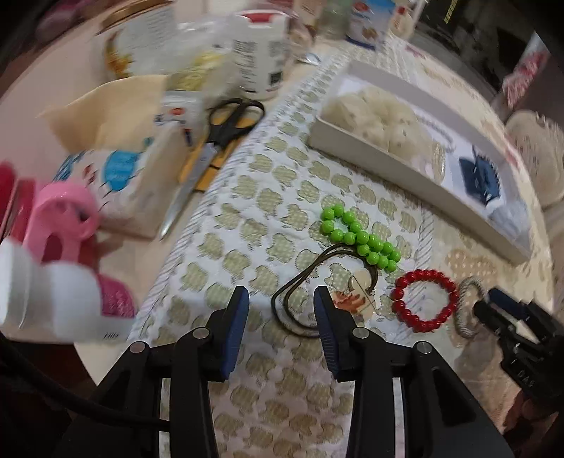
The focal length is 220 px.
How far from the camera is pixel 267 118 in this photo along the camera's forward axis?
7.47 inches

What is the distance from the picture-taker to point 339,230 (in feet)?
0.498

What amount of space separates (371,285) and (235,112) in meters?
0.203

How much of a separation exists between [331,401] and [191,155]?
0.225 metres

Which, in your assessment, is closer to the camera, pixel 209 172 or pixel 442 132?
pixel 209 172

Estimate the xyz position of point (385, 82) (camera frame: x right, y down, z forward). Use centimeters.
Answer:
(15.9, -23.8, 24.3)

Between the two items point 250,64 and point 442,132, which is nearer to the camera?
point 250,64

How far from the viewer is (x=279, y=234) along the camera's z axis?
0.504 feet

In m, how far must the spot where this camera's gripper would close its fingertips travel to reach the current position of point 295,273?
0.020

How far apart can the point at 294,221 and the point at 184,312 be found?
0.101 metres

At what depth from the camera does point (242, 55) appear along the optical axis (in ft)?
0.528

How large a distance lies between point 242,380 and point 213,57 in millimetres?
290

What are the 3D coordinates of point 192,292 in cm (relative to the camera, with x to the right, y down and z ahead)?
(-6.0, 3.7, 13.3)

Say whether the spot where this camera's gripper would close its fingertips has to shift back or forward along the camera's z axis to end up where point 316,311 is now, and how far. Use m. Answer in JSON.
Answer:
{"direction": "back", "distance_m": 0.019}

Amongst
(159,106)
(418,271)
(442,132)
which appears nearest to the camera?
(159,106)

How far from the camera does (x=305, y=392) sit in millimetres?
115

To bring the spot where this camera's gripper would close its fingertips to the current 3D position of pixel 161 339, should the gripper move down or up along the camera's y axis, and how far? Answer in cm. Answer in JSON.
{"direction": "down", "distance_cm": 3.5}

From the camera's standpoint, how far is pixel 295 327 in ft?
0.431

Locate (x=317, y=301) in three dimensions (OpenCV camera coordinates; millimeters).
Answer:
(19, 34, 110)

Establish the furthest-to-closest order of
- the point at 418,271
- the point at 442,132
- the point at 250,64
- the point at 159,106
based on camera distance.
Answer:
the point at 442,132 → the point at 250,64 → the point at 418,271 → the point at 159,106

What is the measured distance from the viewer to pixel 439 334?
0.438 feet

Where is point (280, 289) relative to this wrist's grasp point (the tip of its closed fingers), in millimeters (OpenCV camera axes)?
(-1, 0, 10)

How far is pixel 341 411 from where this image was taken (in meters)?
0.110

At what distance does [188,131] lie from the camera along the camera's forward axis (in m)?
0.161

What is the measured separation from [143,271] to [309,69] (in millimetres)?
346

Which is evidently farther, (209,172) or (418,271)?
(209,172)

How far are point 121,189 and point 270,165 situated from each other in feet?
0.380
